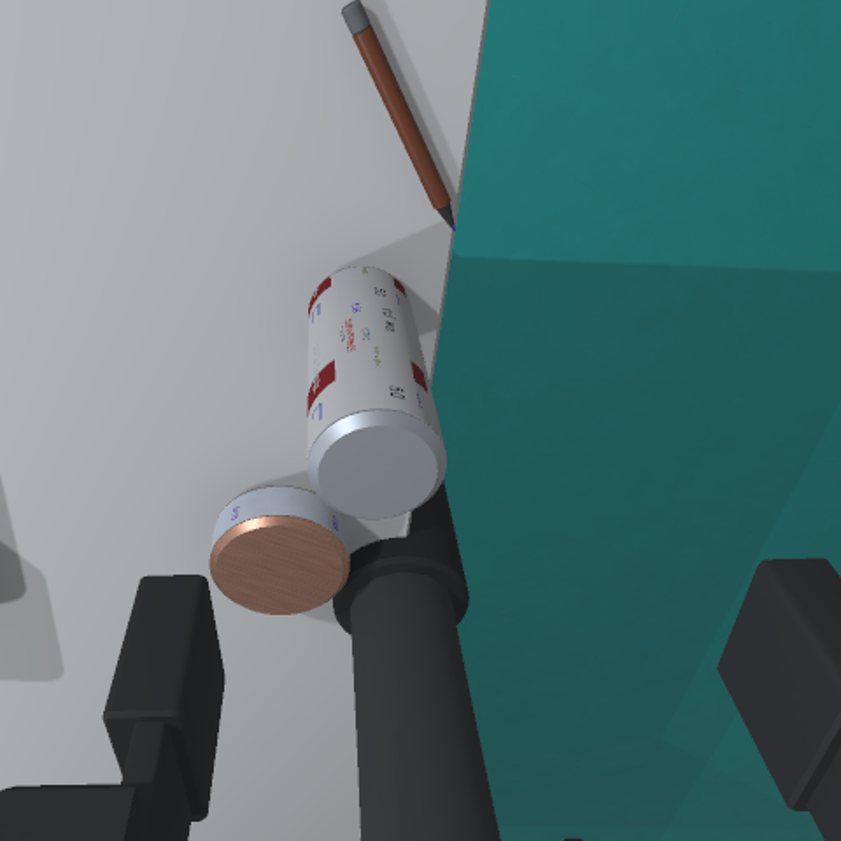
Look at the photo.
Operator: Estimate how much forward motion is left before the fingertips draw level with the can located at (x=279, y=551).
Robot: 0.248 meters.
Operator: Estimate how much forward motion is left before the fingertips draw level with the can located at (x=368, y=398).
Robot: 0.159 meters.
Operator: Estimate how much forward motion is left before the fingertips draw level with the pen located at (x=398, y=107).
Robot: 0.271 meters.
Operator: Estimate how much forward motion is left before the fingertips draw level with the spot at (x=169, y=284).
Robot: 0.280 meters.
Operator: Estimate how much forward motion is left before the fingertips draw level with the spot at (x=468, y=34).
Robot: 0.280 meters.
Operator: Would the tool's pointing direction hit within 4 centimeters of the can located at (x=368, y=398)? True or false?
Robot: False.
